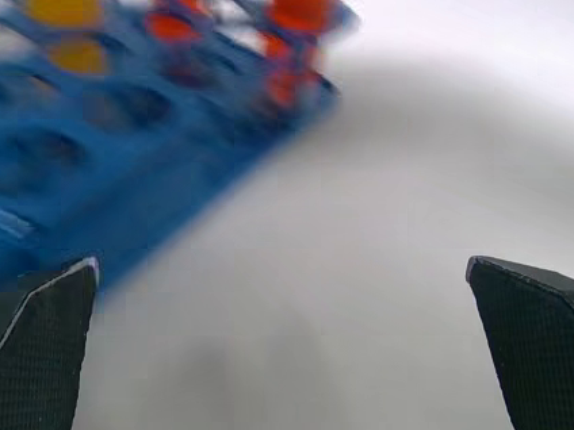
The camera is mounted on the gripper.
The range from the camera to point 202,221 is 19.1 cm.
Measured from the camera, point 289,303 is 17.0 cm away.
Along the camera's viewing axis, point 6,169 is 13.0 cm out.
